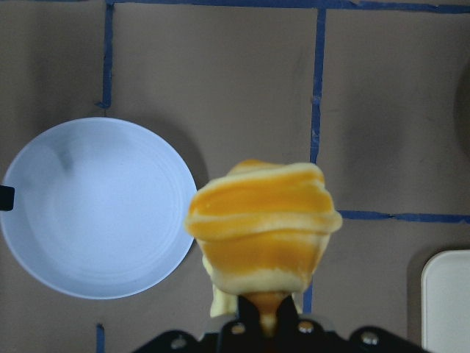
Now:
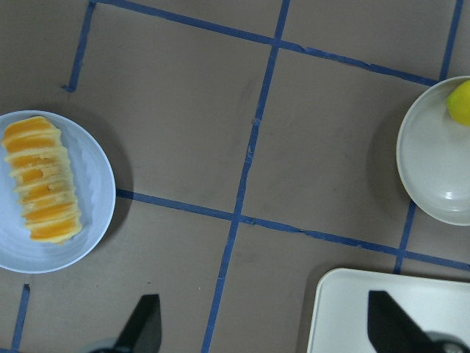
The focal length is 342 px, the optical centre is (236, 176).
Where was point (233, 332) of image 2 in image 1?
hidden
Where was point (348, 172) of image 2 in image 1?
[434, 137]
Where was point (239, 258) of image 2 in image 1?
[323, 259]
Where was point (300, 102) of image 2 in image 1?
[363, 67]
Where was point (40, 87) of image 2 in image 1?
[73, 109]
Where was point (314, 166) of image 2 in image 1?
[393, 138]
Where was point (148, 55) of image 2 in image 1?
[181, 50]
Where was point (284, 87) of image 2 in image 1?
[341, 54]
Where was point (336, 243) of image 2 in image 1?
[435, 222]
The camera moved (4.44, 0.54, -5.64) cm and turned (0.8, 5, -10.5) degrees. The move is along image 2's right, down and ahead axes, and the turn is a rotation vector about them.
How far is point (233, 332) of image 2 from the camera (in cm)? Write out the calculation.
Same point in image 1: hidden, so can't triangulate
Estimated depth ≈ 46.8 cm
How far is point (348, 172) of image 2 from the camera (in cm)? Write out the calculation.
Same point in image 1: (434, 137)
Lens distortion: small
With the camera's turn undone = (434, 137) rotated by (-0.8, -5, 10.5) degrees = (399, 176)
Disparity in x = 399 - 348 = 51 px
Pixels from centre = 399 - 236 = 163 px
Depth = (focal length · move right - pixels from centre · move ahead) / disparity = (342 · 4.44 - 163 · (-5.64)) / 51 = (1518.48 - (-919.32)) / 51 = 2437.8 / 51 = 47.8 cm
